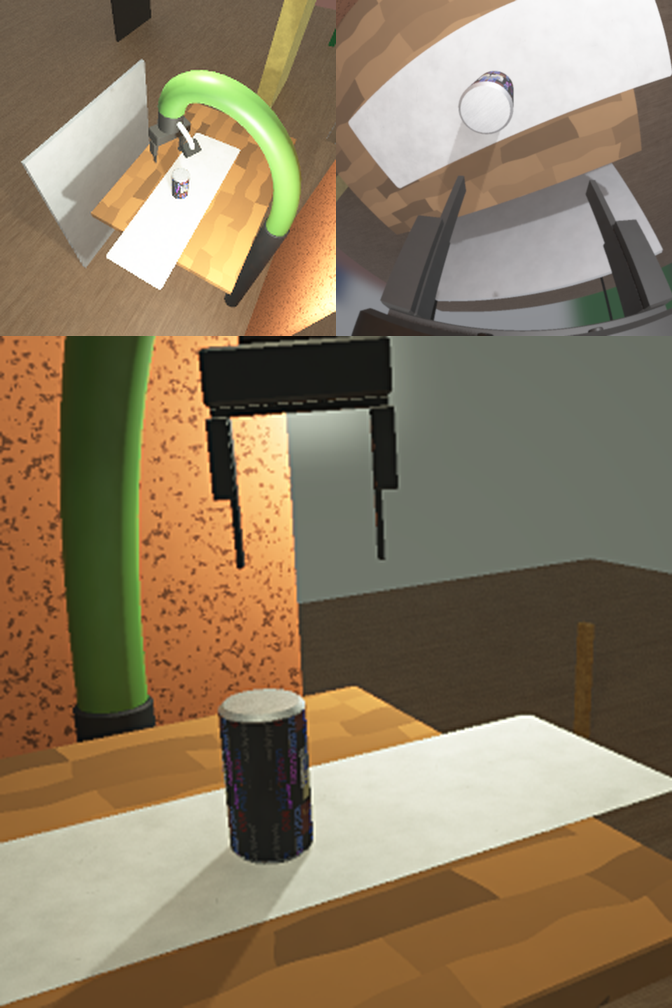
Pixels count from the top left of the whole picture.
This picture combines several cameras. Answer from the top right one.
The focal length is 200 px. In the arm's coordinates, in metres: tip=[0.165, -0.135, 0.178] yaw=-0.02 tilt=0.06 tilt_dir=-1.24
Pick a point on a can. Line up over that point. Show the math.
Can: pixel (488, 103)
Going straight down, the gripper lands at: (519, 101)
Error right in the picture ≈ -0.040 m
Error up in the picture ≈ 0.030 m
Picture right, in the arm's axes = (cos(yaw), sin(yaw)) = (cos(-0.02), sin(-0.02)) = (1.000, -0.020)
Picture up, in the arm's axes = (-sin(yaw), cos(yaw)) = (0.020, 1.000)
Move = error right × picture right + error up × picture up = -0.040 × (1.000, -0.020) + 0.030 × (0.020, 1.000) = (-0.039, 0.031) m
New position = tip + move = (0.165, -0.135) + (-0.039, 0.031) = (0.126, -0.104) m
Length of the move = √((-0.039)² + 0.031²) = 0.050 m
Already lined up (within 0.02 m)? 0.050 ≥ 0.02, so no
